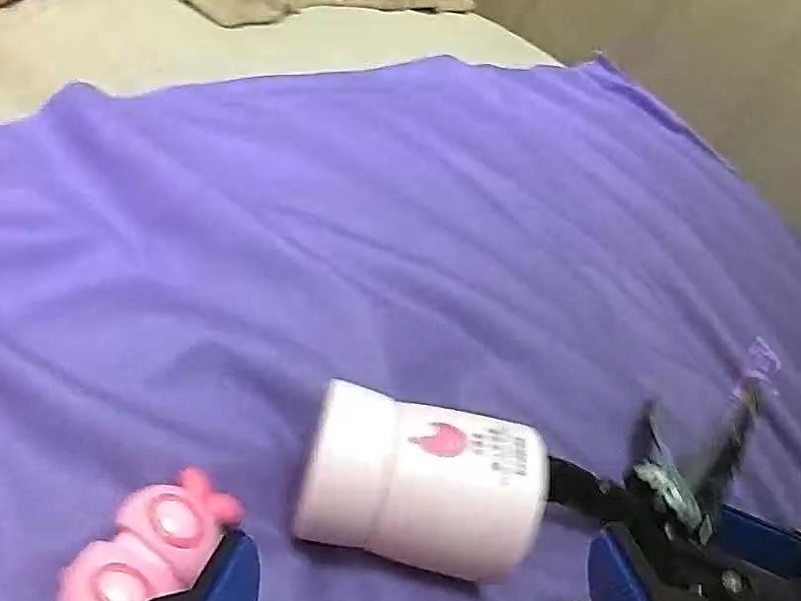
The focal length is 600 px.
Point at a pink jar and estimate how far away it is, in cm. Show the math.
Position in the image: (427, 492)
Endpoints: (307, 457), (543, 514)
Apparent span = √((543 - 307)² + (514 - 457)²) = 243 px
Actual span ≈ 6.8 cm
Distance from the camera = focal length · actual span / apparent span = 600 · 6.8 / 243 = 16.8 cm
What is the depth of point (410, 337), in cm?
24.5
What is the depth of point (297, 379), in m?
0.209
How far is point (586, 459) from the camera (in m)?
0.238
